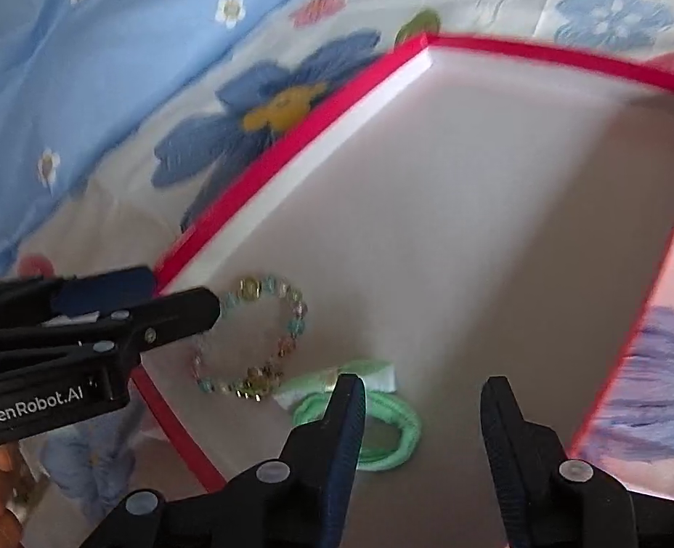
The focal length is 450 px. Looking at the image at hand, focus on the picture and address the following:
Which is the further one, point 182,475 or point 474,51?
point 474,51

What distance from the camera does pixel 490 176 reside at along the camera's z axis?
21.7 cm

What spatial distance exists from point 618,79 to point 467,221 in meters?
0.133

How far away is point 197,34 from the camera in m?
0.522

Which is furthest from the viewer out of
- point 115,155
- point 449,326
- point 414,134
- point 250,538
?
point 115,155

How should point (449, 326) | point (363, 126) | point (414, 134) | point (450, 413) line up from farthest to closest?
point (363, 126) > point (414, 134) > point (449, 326) > point (450, 413)

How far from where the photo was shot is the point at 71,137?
472 mm

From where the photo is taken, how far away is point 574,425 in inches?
5.05

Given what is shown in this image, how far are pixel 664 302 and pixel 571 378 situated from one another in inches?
2.07

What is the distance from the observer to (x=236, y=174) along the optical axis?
34.9cm

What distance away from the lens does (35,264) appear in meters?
0.387

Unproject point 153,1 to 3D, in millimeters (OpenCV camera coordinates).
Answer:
(-271, -368, 499)

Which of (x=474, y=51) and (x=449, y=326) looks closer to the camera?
(x=449, y=326)

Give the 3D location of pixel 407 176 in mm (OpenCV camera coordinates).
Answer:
(38, -54, 241)

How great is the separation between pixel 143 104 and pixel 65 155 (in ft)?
0.395

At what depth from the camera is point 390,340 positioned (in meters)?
0.184

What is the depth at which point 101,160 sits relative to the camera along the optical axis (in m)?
0.475

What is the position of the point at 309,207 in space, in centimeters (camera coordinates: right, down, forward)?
(-1.6, -3.8, 25.7)

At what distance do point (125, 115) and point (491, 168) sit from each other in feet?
1.567

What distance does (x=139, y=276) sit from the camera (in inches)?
8.52

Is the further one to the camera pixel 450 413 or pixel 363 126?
pixel 363 126

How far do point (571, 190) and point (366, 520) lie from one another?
171 millimetres

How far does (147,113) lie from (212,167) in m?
0.237
